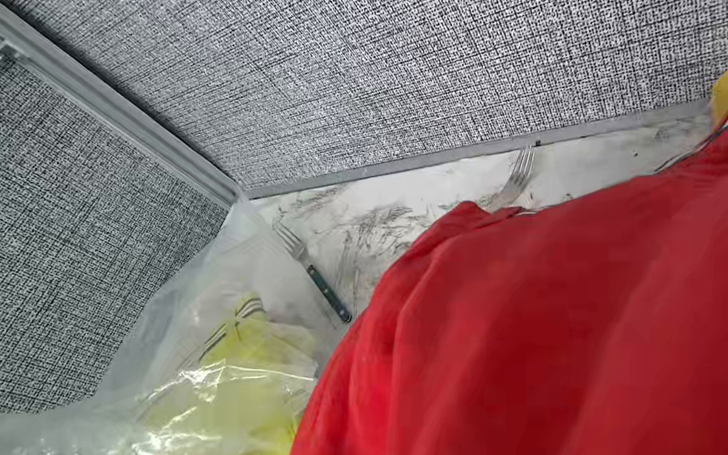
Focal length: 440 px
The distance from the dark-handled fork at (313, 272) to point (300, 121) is 8.0 in.
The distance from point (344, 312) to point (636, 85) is 16.1 in.
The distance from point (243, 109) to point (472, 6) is 15.8 in.
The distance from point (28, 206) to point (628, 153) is 32.2 in.
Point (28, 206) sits 28.9 in from the camera.
